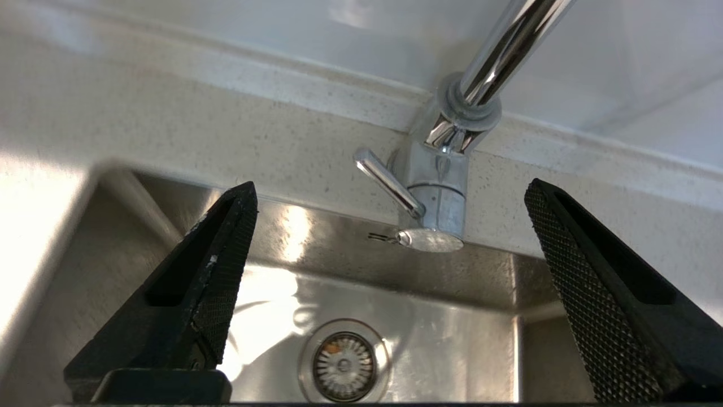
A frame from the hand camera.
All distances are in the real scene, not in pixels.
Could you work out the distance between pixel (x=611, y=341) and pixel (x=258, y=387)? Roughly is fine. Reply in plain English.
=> About 460 millimetres, straight-line.
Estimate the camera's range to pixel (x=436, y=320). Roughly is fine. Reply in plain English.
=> Depth: 528 millimetres.
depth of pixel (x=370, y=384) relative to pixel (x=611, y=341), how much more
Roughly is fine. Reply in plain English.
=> by 404 millimetres
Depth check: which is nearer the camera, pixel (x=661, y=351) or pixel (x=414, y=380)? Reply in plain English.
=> Going with pixel (x=661, y=351).
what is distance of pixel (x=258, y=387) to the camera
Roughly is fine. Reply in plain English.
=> It's roughly 455 millimetres from the lens.
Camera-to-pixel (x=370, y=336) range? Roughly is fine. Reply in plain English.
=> Close to 505 millimetres.
